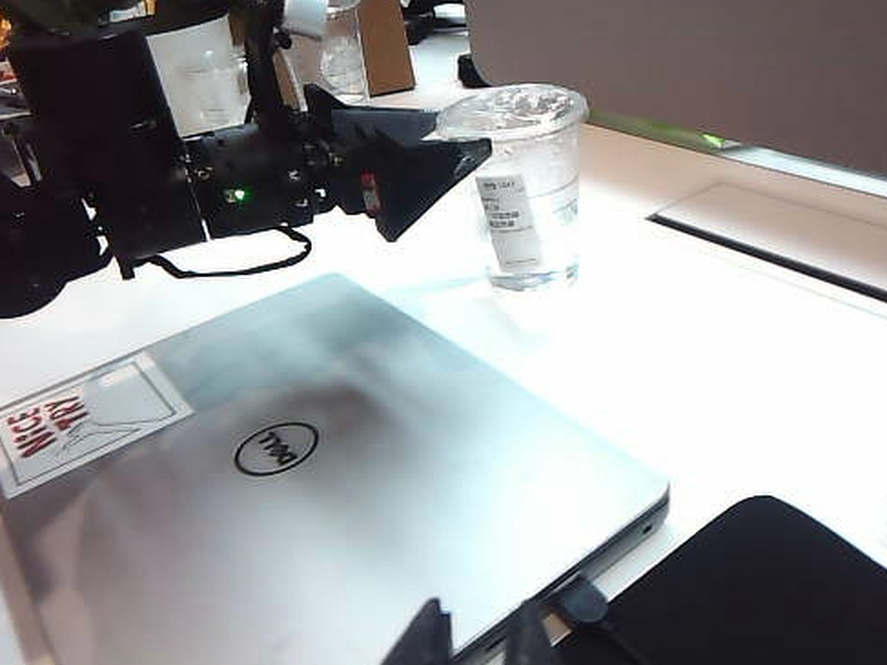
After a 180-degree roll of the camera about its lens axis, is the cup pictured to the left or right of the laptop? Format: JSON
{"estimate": "left"}
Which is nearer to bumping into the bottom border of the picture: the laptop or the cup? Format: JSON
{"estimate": "the laptop"}
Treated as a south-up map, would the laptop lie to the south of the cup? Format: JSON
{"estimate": "no"}
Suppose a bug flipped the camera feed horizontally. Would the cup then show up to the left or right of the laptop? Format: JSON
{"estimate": "left"}
